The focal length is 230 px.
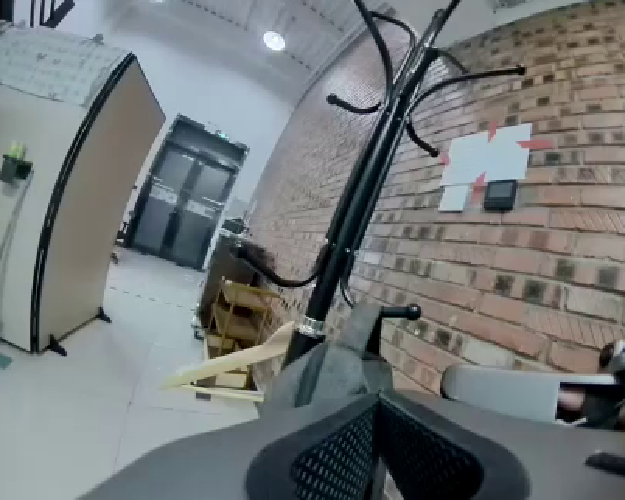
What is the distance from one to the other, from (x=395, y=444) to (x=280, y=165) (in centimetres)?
362.7

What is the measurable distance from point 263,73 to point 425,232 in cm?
547.7

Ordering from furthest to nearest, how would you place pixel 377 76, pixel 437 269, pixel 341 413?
1. pixel 377 76
2. pixel 437 269
3. pixel 341 413

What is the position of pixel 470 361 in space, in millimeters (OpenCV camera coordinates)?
(355, 256, 419)

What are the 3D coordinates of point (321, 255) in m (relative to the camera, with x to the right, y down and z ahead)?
(0.011, 0.007, 0.325)

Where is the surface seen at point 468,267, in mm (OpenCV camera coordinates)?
(397, 38, 513)

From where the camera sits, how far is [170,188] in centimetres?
440.6

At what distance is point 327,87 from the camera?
3.08m

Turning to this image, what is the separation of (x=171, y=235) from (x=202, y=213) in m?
0.72

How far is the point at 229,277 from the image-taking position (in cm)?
201.7

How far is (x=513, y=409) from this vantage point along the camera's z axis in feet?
0.24

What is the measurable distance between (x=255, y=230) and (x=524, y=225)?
302.4 cm

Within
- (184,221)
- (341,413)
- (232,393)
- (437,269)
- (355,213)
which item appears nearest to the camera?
(341,413)

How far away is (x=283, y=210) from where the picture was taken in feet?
7.43

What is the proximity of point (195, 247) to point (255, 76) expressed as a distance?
3.61m

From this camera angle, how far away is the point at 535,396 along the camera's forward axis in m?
0.07

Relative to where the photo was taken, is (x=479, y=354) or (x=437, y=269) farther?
(x=437, y=269)

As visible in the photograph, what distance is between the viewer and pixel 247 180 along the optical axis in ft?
15.18

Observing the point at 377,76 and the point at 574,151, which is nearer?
the point at 574,151

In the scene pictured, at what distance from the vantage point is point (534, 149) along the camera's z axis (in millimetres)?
435

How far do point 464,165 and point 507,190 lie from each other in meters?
0.20

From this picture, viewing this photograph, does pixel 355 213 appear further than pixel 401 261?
No

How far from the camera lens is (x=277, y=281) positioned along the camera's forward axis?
0.985ft
